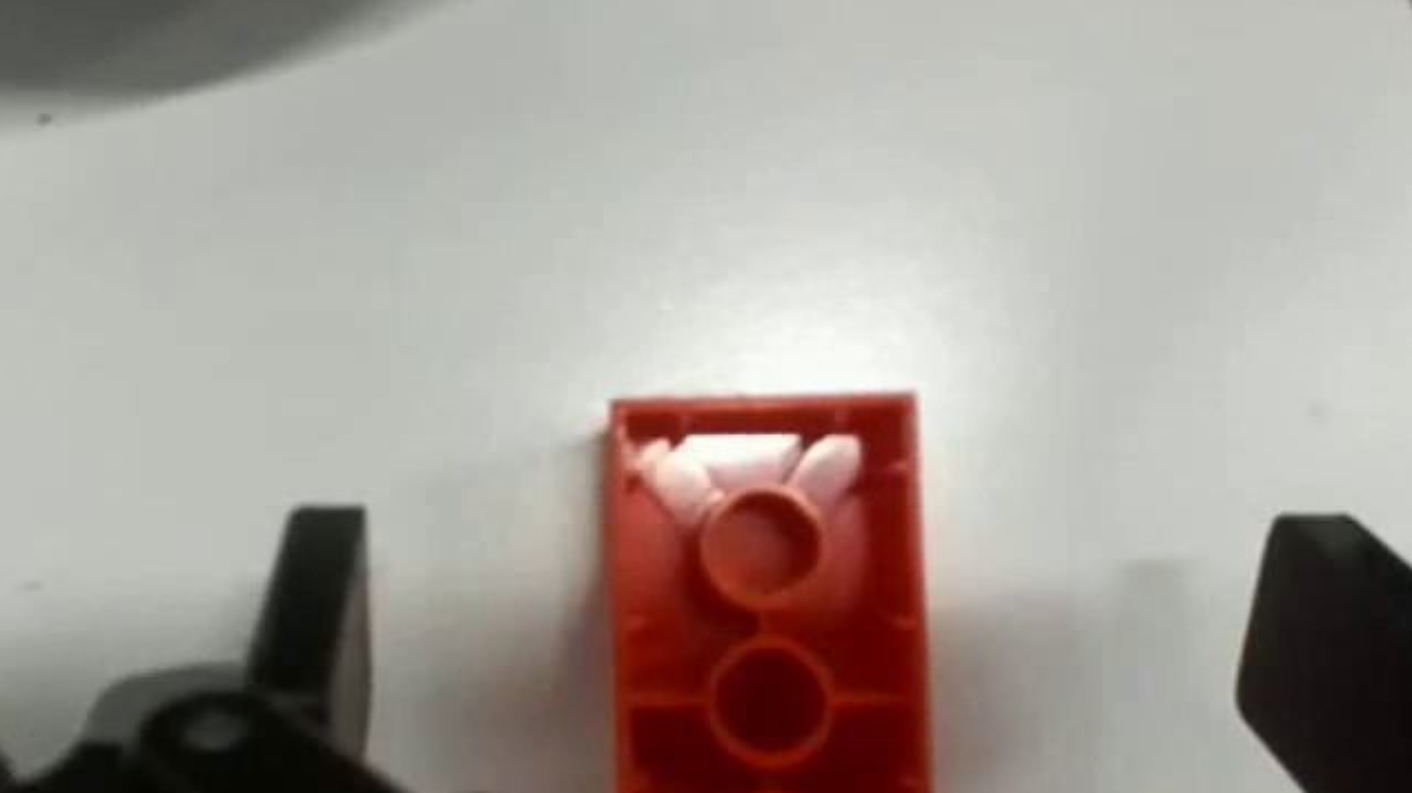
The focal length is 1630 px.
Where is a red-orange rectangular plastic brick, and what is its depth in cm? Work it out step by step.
Pixel: (758, 484)
Opposite edges: (615, 677), (925, 662)
Size in the image = √((925 − 615)² + (677 − 662)²) = 310 px
Real size ≈ 3.3 cm
Distance = focal length × real size / size in the image = 1630 × 3.3 / 310 = 17.4 cm
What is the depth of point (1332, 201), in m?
0.192
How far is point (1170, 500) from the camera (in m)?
0.191
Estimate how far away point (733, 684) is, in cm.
17.4
